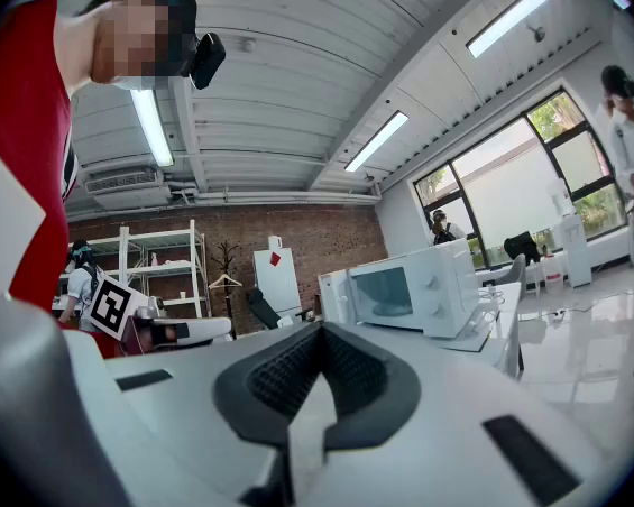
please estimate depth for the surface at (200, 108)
48 inches

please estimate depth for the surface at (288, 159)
84 inches

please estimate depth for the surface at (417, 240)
123 inches

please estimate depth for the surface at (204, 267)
92 inches

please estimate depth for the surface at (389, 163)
114 inches

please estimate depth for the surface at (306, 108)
62 inches

